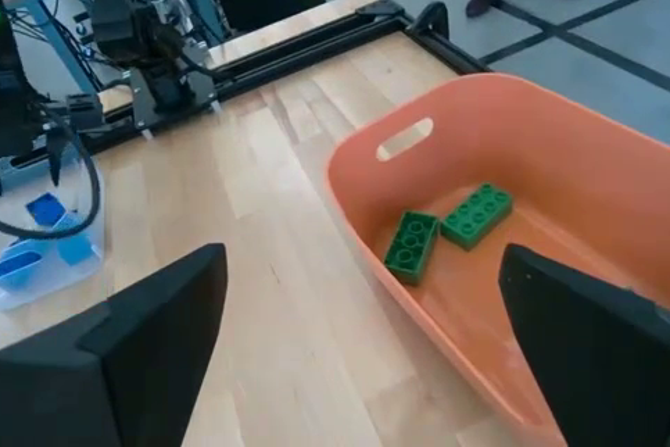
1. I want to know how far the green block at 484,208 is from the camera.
The green block at 484,208 sits about 40.0 centimetres away.
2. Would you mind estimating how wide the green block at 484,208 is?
Approximately 3.3 centimetres.
